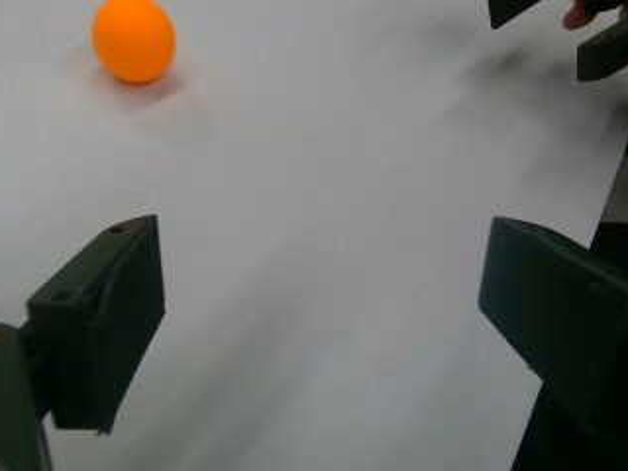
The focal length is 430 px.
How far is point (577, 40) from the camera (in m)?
0.362
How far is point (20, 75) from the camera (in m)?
0.210
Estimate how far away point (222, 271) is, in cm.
17.3
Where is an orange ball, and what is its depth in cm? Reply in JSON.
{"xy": [132, 30], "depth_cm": 19.7}
